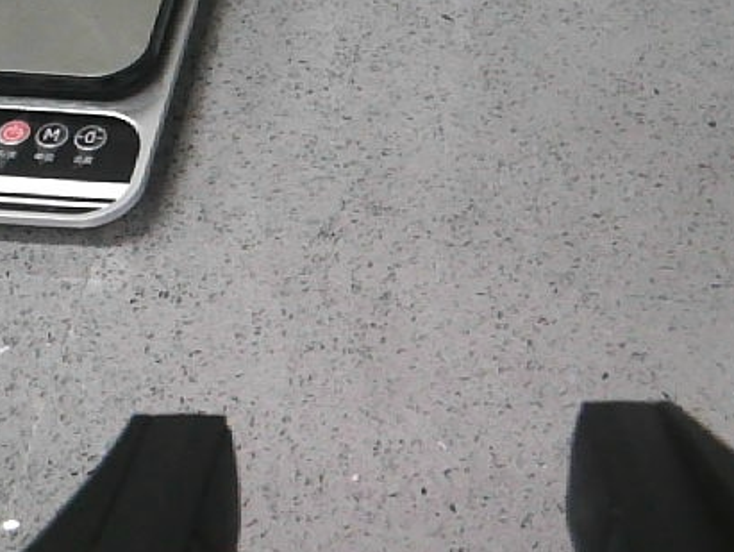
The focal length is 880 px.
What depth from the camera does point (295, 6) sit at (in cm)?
40.8

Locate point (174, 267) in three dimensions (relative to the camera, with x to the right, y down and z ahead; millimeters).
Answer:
(-72, -3, 328)

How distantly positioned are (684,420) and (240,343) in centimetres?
21.8

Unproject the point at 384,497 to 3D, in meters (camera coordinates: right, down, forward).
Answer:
(0.006, 0.069, 0.281)

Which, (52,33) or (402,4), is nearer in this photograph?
(52,33)

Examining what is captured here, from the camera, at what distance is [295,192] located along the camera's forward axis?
0.35 meters

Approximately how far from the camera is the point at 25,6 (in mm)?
354

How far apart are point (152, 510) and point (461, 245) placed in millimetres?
246

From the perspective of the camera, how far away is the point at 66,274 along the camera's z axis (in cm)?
32.6

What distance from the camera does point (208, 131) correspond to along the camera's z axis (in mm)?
364

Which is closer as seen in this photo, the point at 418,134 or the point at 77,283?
the point at 77,283

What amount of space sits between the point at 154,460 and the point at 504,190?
26.0 centimetres

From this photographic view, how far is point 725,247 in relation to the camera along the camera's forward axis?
332 millimetres

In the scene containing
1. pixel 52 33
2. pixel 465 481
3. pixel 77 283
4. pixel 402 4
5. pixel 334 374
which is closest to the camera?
pixel 465 481

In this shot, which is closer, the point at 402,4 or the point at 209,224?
the point at 209,224

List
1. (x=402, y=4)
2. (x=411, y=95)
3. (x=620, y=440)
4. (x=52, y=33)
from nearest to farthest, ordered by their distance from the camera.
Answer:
1. (x=620, y=440)
2. (x=52, y=33)
3. (x=411, y=95)
4. (x=402, y=4)

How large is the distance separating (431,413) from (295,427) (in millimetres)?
45

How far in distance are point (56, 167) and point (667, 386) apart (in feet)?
0.76

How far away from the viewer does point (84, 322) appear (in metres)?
0.32

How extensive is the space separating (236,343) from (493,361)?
0.295 ft

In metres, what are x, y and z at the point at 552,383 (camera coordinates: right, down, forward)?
(0.064, 0.037, 0.302)

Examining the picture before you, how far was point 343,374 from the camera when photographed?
304 mm

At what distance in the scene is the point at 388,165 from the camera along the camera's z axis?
0.35 meters
